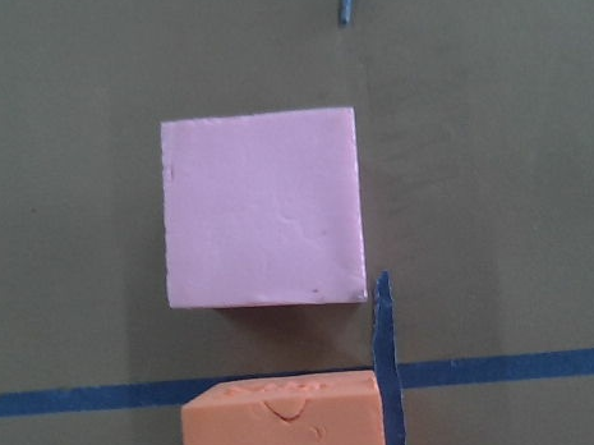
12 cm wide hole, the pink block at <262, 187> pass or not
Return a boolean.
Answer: True
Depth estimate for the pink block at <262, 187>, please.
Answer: About 0.182 m
